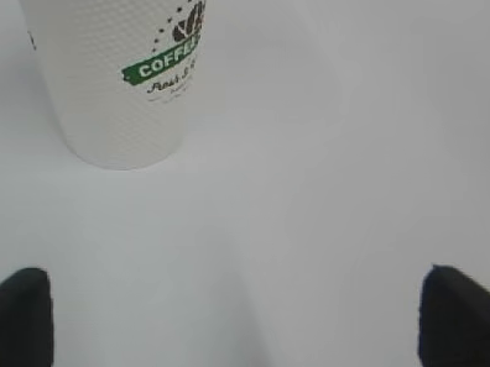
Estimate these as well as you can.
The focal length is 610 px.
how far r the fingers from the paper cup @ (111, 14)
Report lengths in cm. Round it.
12 cm, roughly.

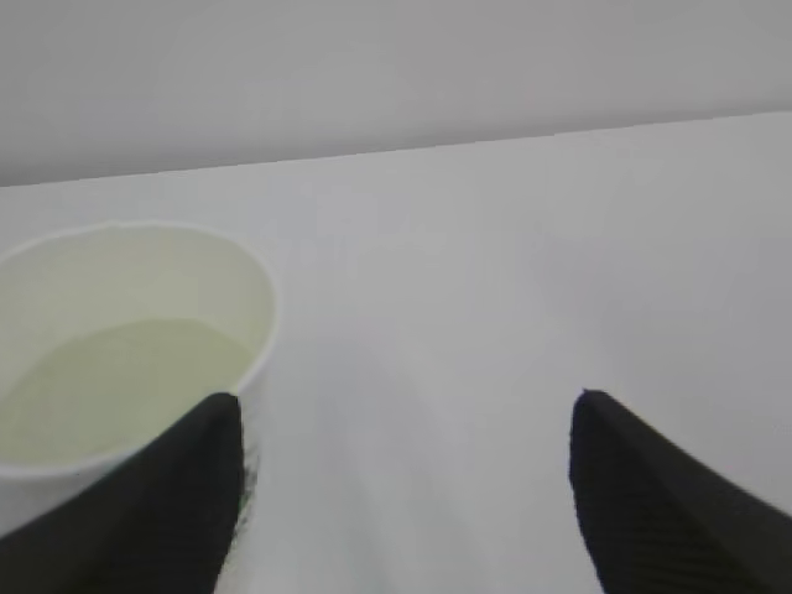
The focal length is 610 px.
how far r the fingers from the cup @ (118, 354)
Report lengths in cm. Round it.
12 cm, roughly.

